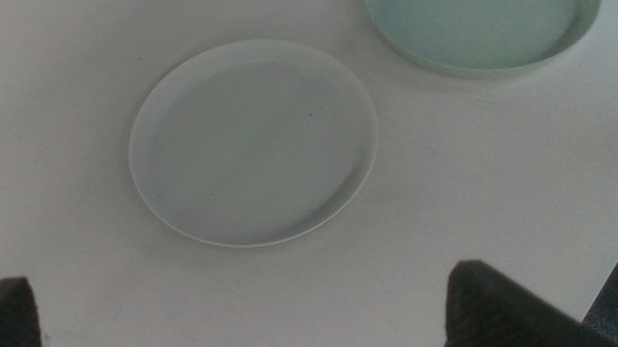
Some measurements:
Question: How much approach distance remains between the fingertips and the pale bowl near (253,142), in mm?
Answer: 393 mm

